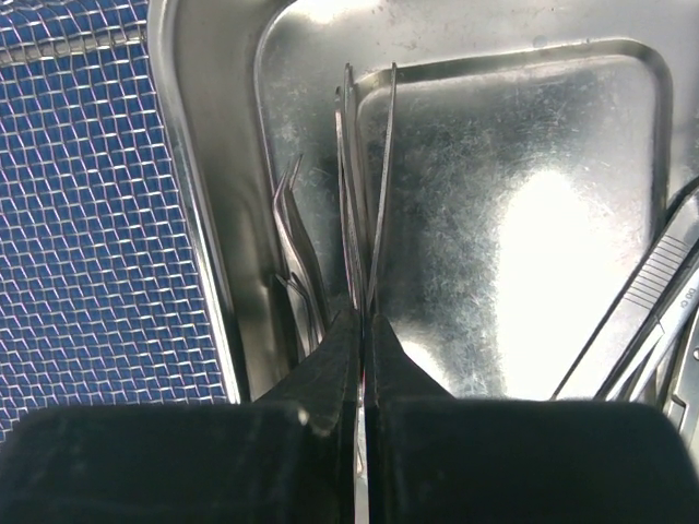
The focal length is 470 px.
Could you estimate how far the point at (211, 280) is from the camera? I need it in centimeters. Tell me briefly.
The point at (211, 280) has a depth from the camera of 12.2 cm.
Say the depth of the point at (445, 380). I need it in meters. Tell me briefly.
The camera sees the point at (445, 380) at a depth of 0.166 m.
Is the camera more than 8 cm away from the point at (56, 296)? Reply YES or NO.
YES
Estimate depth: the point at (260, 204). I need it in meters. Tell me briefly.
Seen from the camera, the point at (260, 204) lies at a depth of 0.152 m.
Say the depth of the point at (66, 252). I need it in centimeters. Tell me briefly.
From the lens, the point at (66, 252) is about 17.6 cm away.
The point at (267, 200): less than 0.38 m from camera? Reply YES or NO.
YES
